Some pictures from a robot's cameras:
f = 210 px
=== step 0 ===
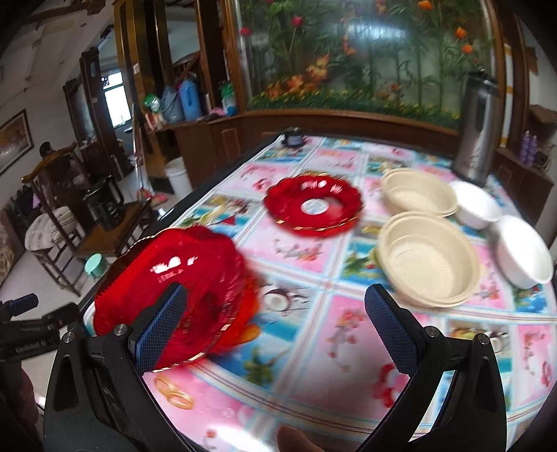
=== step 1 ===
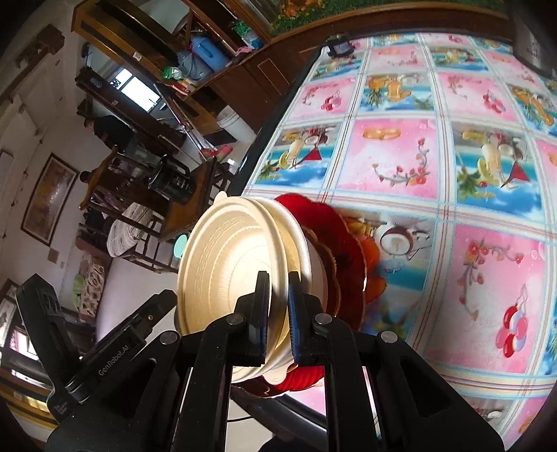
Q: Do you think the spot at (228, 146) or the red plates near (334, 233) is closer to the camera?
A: The red plates near (334, 233) is nearer.
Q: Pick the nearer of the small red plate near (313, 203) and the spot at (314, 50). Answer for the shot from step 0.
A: It looks like the small red plate near (313, 203) is nearer.
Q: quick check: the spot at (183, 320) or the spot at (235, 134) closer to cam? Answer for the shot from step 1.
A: The spot at (183, 320) is in front.
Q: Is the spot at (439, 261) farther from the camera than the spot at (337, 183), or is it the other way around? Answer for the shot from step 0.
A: The more distant is the spot at (337, 183).
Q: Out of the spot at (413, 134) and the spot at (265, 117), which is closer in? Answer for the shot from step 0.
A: Looks like the spot at (413, 134).
